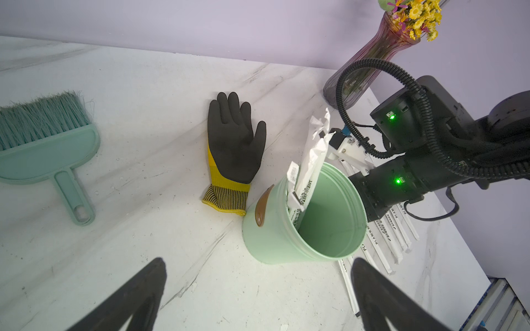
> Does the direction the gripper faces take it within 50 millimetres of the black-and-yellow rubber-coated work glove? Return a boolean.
False
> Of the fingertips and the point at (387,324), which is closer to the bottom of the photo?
The point at (387,324)
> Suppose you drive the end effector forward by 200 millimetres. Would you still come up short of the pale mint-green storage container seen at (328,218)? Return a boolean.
False
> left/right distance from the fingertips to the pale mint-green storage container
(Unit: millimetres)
94 millimetres right
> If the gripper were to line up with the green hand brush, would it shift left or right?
Left
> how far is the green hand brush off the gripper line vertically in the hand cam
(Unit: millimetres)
3 millimetres up
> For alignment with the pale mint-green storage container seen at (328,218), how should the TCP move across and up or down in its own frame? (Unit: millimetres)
94 millimetres right / 93 millimetres down
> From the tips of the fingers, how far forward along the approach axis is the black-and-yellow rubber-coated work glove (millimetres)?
266 millimetres
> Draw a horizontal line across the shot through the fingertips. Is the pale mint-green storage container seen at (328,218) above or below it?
Above
